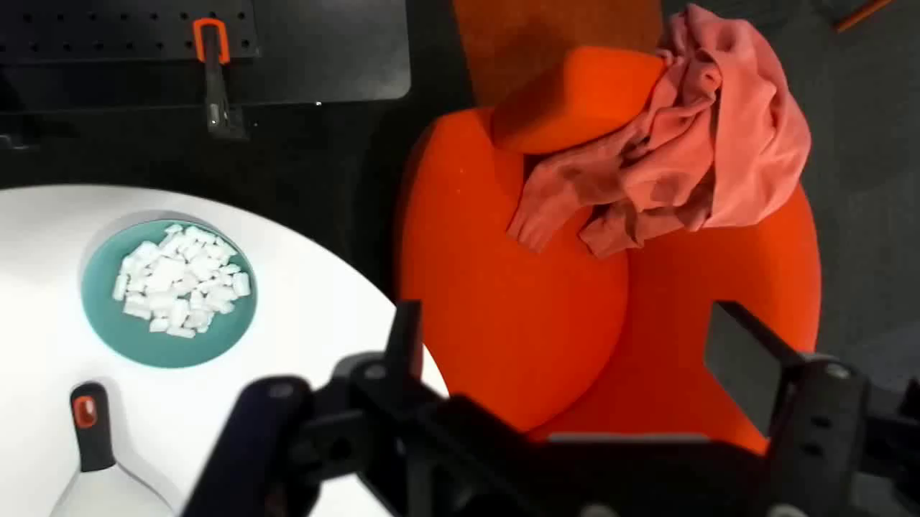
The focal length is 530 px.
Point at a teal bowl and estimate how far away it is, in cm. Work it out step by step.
Pixel: (164, 350)
Edges: (168, 220), (168, 368)
Size in the image = 368 − 220 = 148 px
Actual size ≈ 17.5 cm
Depth = focal length × actual size ÷ size in the image = 530 × 17.5 ÷ 148 = 62.7 cm
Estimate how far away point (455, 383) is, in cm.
116.5
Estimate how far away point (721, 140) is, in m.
0.83
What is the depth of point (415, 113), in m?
1.50
